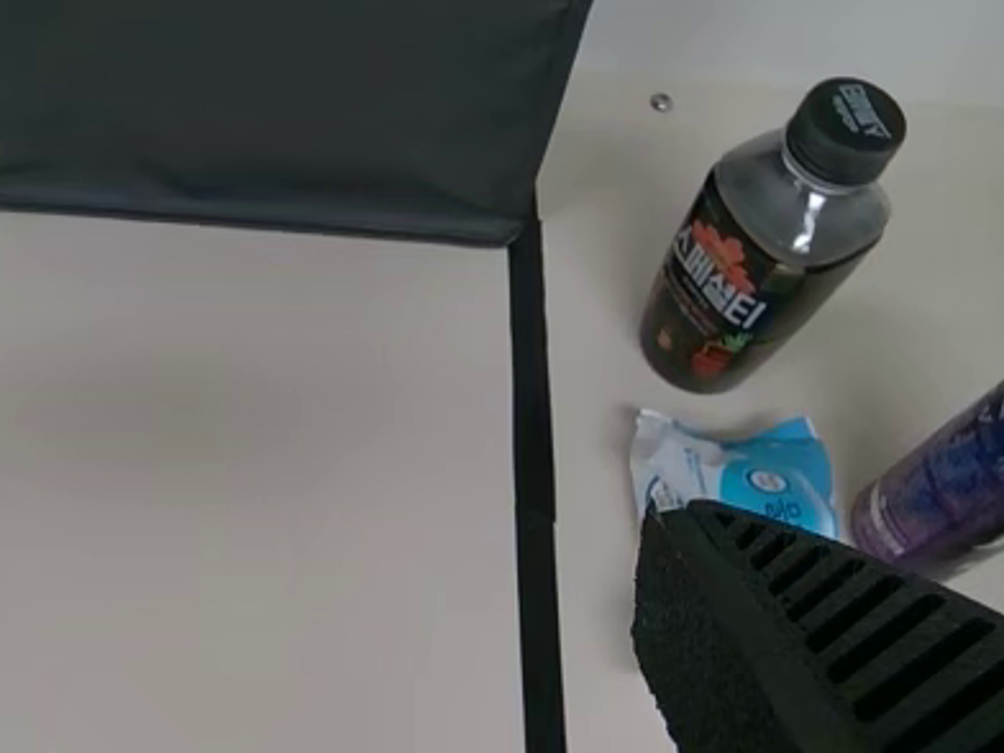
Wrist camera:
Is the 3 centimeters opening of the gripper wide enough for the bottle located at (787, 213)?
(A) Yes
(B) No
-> (B)
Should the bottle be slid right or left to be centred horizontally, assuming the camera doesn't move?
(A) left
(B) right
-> (A)
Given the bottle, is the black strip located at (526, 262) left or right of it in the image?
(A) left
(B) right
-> (A)
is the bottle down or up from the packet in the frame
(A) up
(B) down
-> (A)
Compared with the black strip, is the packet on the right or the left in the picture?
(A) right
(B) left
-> (A)
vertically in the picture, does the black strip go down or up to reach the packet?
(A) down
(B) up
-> (A)
